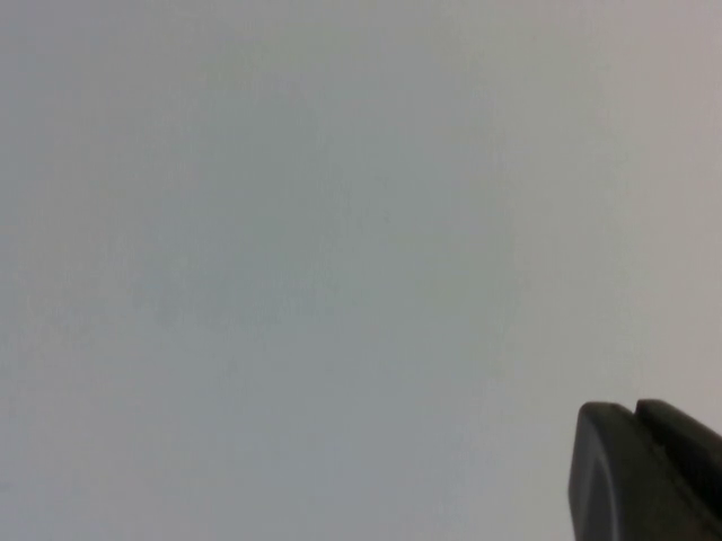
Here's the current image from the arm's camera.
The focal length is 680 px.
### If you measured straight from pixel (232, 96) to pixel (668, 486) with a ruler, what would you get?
301 millimetres

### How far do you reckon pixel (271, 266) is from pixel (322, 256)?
27 millimetres

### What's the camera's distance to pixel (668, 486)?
83 millimetres

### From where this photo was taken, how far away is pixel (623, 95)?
343 millimetres

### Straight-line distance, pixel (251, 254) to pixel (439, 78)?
131 millimetres

